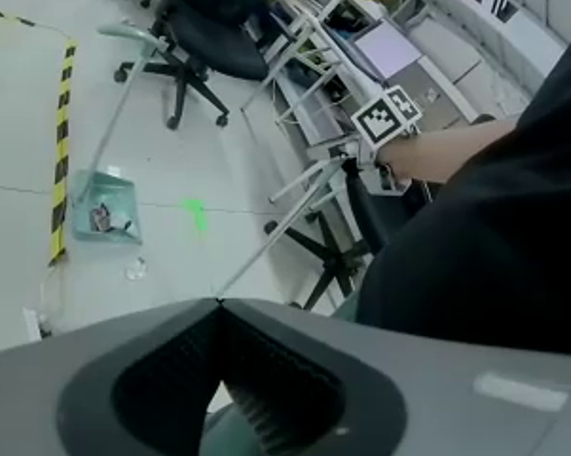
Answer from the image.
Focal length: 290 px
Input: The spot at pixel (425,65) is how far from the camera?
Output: 139.5 cm
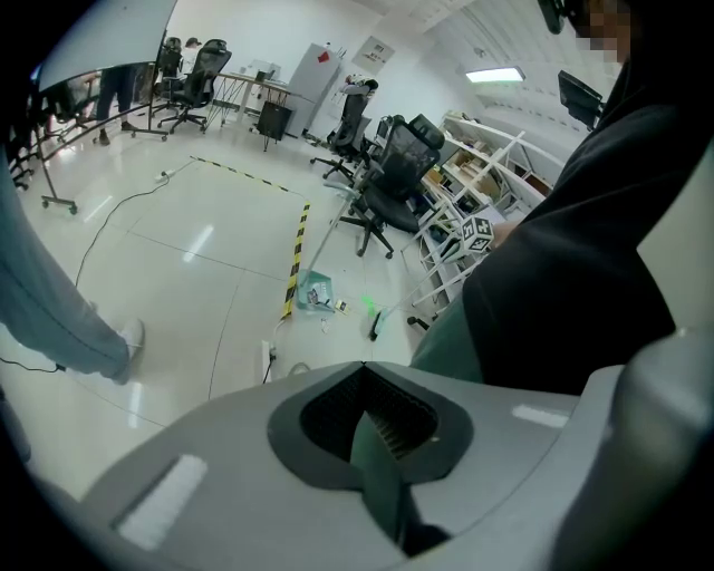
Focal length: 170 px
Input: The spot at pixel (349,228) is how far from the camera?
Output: 158.9 cm
